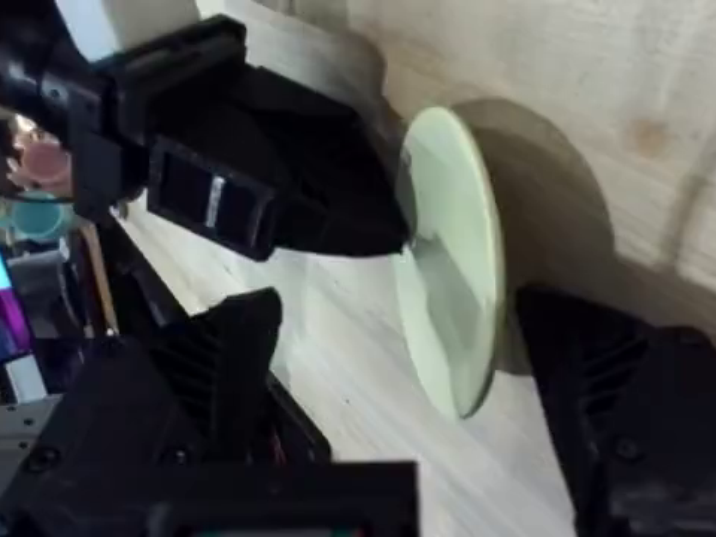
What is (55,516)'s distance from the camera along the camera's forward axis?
10.5 centimetres

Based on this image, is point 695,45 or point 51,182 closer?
point 695,45

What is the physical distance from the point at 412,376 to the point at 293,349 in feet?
0.48

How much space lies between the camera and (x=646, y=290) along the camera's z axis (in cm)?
16.6

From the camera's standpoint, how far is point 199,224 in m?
0.22

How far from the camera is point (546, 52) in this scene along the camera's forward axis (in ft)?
0.56

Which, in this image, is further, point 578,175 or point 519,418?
point 519,418

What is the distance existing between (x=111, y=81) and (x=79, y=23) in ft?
0.09

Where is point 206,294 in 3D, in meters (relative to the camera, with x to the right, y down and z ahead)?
(-0.150, 0.026, 0.557)

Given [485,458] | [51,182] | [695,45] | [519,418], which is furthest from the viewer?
[51,182]

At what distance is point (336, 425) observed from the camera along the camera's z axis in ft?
1.29

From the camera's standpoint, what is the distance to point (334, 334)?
0.35 metres

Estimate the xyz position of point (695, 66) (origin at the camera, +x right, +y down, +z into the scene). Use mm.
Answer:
(88, -53, 135)

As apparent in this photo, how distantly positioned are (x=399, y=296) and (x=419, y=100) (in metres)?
0.09

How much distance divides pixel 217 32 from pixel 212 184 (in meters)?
0.09

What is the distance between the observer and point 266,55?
0.32 metres

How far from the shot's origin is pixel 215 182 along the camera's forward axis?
204mm

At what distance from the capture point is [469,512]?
0.29m

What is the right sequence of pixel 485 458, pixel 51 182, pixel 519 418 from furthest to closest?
1. pixel 51 182
2. pixel 485 458
3. pixel 519 418

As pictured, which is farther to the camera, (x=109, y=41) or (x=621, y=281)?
(x=109, y=41)

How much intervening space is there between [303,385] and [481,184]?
0.990 ft

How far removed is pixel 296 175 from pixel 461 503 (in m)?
0.20

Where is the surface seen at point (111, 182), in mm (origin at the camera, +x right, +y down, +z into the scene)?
(-92, -32, 210)
